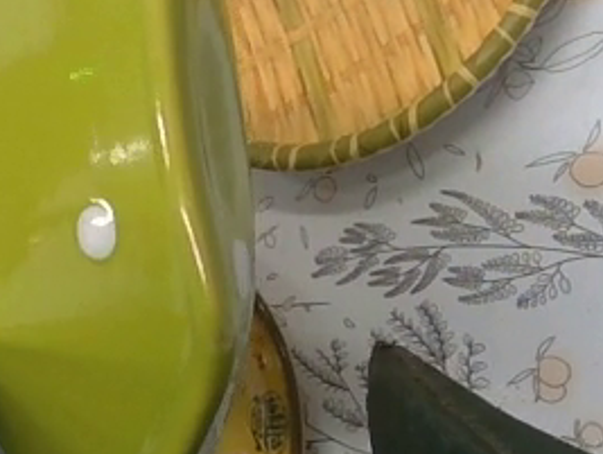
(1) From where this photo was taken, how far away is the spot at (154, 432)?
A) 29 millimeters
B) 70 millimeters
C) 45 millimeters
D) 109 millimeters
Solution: D
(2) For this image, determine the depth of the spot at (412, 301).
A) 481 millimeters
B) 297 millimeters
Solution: B
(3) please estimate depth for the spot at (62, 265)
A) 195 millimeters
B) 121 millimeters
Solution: B
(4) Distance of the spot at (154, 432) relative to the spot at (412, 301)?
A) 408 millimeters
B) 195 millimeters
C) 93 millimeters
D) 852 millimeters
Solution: B
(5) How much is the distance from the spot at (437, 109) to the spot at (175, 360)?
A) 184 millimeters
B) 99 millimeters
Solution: A
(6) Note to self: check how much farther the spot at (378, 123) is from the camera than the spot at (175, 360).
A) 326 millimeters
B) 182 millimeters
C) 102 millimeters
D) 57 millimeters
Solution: B
